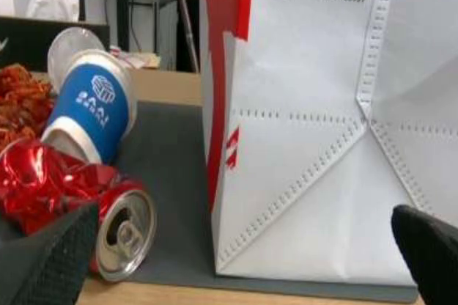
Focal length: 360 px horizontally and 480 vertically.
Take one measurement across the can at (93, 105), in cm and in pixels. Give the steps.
True size: about 9.1 cm
Edge pixels: (59, 94), (134, 119)
Size in pixels = sqrt((134 - 59)^2 + (119 - 94)^2) = 79 px
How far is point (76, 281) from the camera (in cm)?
10.2
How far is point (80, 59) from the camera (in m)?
0.400
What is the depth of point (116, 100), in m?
0.390
